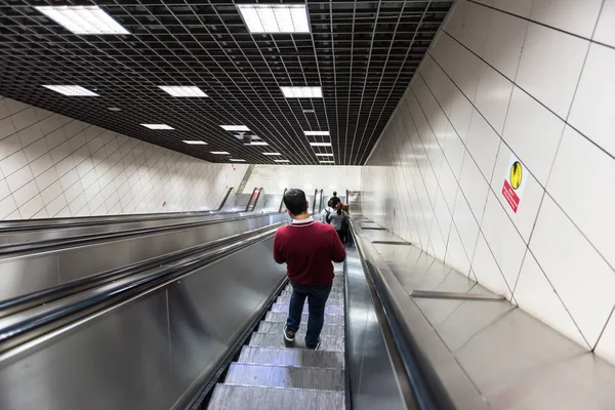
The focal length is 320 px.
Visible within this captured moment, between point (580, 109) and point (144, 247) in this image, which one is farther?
point (144, 247)

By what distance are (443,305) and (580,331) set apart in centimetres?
63

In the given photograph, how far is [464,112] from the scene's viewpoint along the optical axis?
2715mm

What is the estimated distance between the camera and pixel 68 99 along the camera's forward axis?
22.2 feet

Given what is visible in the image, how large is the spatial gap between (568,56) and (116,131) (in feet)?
37.2

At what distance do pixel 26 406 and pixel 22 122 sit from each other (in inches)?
338

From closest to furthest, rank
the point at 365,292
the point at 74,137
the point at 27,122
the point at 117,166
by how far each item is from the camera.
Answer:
the point at 365,292 → the point at 27,122 → the point at 74,137 → the point at 117,166

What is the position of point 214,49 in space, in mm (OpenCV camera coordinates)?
(-1170, -1959, 4043)

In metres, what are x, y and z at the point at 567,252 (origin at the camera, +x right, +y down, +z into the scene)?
(1.12, 0.21, 1.38)

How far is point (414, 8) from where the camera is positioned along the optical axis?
3.00m

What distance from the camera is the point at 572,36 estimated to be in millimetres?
1457

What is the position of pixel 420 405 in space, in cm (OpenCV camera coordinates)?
(26, 47, 74)

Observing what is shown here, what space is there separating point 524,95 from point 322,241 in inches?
65.9

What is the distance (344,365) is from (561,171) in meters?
2.16

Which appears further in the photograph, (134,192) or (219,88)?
(134,192)

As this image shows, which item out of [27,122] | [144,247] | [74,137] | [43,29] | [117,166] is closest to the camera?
[43,29]

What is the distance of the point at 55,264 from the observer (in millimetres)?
3400

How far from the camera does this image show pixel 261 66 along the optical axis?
4.54m

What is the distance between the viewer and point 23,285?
3129 mm

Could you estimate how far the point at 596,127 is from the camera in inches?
50.2

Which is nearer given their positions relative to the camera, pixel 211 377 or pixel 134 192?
pixel 211 377

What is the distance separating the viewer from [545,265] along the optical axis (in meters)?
1.52

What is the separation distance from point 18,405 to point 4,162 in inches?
317
